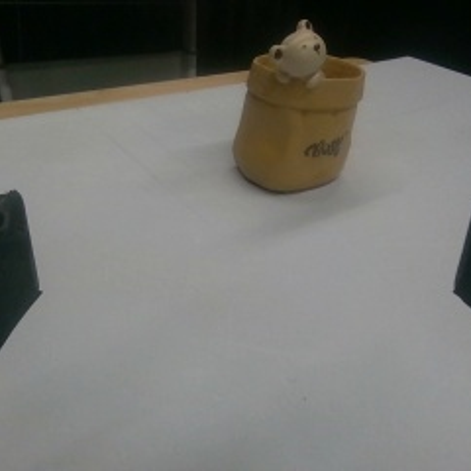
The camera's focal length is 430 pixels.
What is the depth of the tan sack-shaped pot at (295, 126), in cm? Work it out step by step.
True span ≈ 7.4 cm
Opposite edges: (244, 111), (350, 135)
Span in the image = √((350 - 244)² + (135 - 111)²) = 109 px
Depth = focal length × true span / span in the image = 430 × 7.4 / 109 = 29.2 cm
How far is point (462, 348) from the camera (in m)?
0.196
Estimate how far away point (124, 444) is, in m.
0.149
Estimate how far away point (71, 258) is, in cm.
22.7
